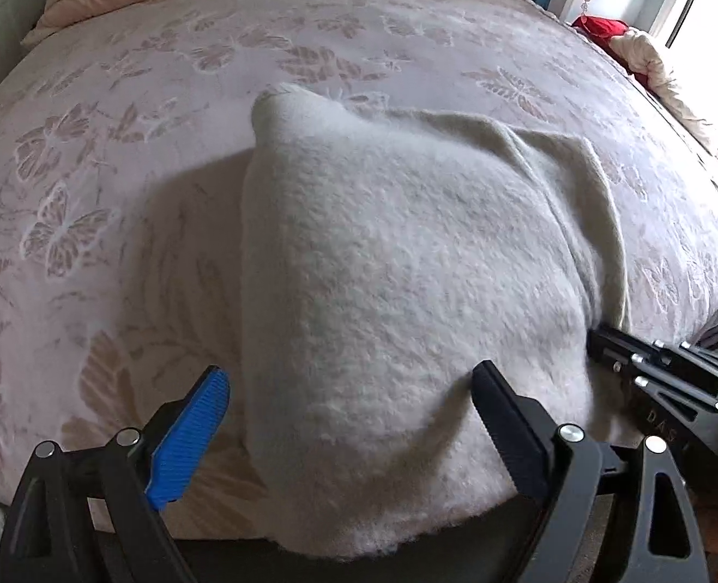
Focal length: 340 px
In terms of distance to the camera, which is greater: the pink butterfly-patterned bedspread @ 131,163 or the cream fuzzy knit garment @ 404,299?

I'd go with the pink butterfly-patterned bedspread.

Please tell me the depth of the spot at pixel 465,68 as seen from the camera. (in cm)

Somewhere near 37.1 centimetres.

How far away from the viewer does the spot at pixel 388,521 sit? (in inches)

I'd estimate 3.9 inches.

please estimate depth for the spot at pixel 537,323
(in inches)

Roughly 5.4 inches from the viewpoint.

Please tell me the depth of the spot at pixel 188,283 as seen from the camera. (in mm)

192 millimetres, roughly.

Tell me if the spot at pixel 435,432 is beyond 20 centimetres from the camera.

no

